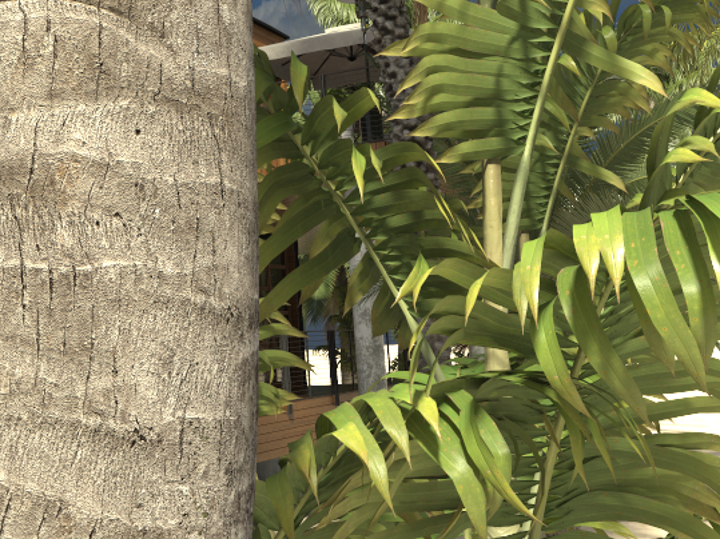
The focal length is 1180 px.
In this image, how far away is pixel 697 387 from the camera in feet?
8.75

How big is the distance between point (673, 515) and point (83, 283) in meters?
1.94

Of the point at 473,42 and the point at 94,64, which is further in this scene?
the point at 473,42

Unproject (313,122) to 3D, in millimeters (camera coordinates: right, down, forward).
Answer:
(-120, -378, 3019)

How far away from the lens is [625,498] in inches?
113

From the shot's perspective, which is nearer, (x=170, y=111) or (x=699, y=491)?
(x=170, y=111)

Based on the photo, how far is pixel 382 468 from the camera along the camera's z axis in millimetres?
2244

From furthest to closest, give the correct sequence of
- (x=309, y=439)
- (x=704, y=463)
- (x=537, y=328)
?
(x=704, y=463) > (x=309, y=439) > (x=537, y=328)

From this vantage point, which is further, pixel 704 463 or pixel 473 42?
pixel 473 42

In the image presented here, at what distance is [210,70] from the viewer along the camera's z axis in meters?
1.43

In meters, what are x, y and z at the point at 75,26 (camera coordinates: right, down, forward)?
(-0.33, -0.29, 1.36)

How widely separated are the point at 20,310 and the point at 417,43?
1.98 meters

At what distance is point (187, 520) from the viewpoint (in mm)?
1373

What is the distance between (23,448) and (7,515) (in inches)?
3.0

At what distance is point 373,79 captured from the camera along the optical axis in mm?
19050

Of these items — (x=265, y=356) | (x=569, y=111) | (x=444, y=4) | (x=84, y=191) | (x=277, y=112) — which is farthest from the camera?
(x=265, y=356)

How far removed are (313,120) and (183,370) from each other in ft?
5.64

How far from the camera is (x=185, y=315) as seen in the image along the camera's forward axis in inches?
54.1

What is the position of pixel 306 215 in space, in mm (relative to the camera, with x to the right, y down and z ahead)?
(-152, -153, 3341)

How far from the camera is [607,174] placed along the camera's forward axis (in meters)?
5.92

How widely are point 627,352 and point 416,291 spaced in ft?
2.14

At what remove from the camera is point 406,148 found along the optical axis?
289 centimetres

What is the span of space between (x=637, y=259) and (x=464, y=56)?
146 centimetres
